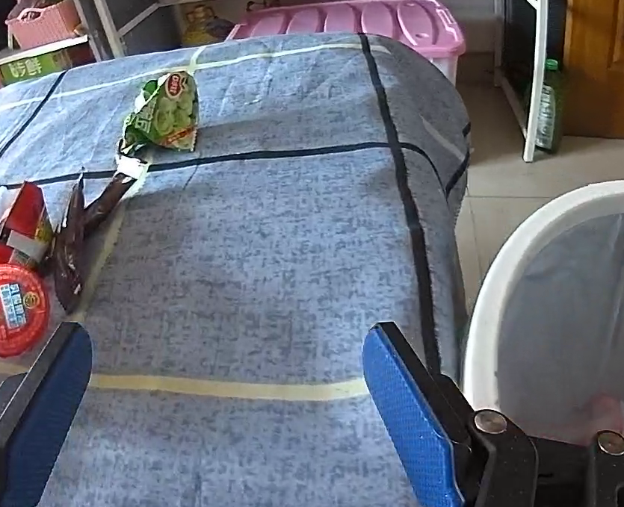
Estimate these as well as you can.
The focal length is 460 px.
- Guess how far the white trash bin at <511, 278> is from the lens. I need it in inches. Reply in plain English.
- Looking through the camera, the white trash bin at <511, 278> is about 7.5 in away.
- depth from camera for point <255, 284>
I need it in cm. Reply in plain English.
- The range from the camera to point <255, 284> is 20.7 cm.
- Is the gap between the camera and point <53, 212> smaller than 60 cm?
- Yes.
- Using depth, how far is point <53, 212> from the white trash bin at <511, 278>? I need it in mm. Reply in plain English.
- The estimated distance from the white trash bin at <511, 278> to point <53, 212> is 270 mm.
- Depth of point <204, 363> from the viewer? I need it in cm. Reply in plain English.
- The distance between the lens and point <204, 363> is 18.1 cm.
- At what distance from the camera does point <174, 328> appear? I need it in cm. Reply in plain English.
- The distance between the lens and point <174, 328> is 19.2 cm.
